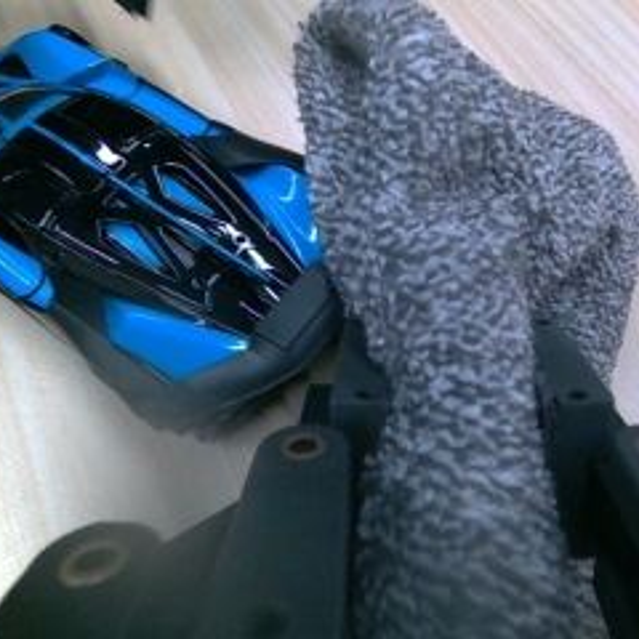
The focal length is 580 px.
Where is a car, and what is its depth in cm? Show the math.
Position in the image: (123, 211)
Edges: (37, 318), (202, 115)
Size in pixels = √((202 − 37)² + (318 − 115)²) = 262 px
Physical size ≈ 6.1 cm
Depth = focal length × physical size ÷ size in pixels = 580 × 6.1 ÷ 262 = 13.5 cm
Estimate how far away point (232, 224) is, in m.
0.131
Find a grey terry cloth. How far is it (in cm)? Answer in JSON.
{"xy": [472, 193], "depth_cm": 9.3}
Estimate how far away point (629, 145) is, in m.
0.165
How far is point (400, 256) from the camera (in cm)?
8.5
